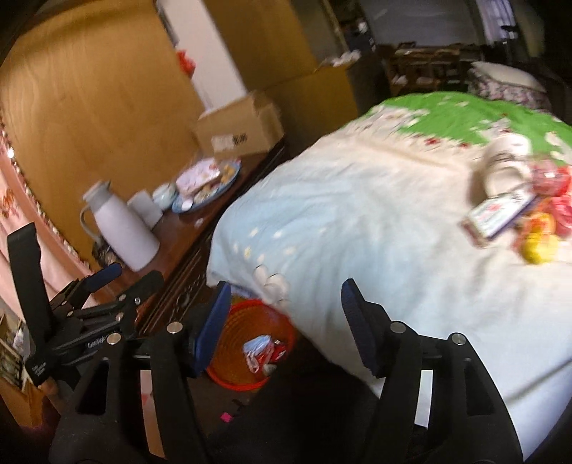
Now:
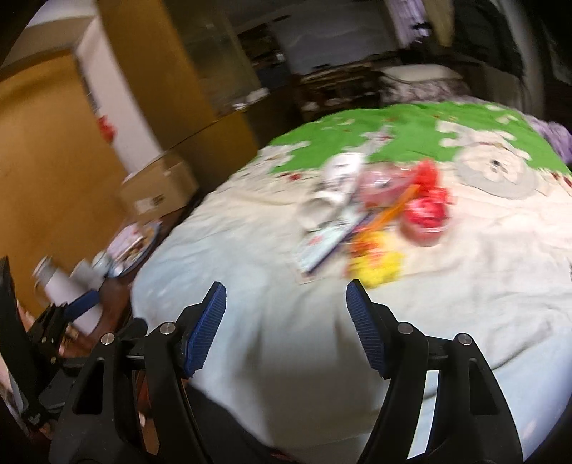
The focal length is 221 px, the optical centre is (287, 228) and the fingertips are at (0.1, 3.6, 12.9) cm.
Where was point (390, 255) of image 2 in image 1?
[553, 238]
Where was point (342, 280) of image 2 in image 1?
[511, 251]
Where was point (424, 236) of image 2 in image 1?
[565, 231]
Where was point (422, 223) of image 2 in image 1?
[565, 218]
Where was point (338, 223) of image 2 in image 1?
[513, 197]
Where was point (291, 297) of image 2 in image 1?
[469, 260]
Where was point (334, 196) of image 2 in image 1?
[524, 170]
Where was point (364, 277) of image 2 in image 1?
[538, 252]
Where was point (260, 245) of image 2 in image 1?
[419, 199]
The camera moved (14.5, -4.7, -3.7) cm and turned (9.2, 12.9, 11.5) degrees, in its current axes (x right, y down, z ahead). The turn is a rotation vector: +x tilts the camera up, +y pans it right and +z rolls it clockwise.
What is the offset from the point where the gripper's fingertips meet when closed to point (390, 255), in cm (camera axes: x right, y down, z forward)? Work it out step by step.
Same point in image 1: (553, 238)
Lens distortion: too large to triangulate
Depth ≈ 18.4 cm
Right of the camera ≈ 9.4 cm
Down from the camera ≈ 2.5 cm
From the fingertips = (right, down, depth) - fingertips = (9.4, 2.5, 18.4) - (0.1, 3.6, 12.9) = (9.3, -1.1, 5.5) cm
Would the fingertips close on that exact spot? no
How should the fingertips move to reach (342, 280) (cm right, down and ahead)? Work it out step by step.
Same point in image 1: (511, 251)
Lens distortion: too large to triangulate
Depth ≈ 22.1 cm
Right of the camera ≈ 5.8 cm
Down from the camera ≈ 5.4 cm
From the fingertips = (right, down, depth) - fingertips = (5.8, 5.4, 22.1) - (0.1, 3.6, 12.9) = (5.7, 1.8, 9.2) cm
Would the fingertips close on that exact spot? no
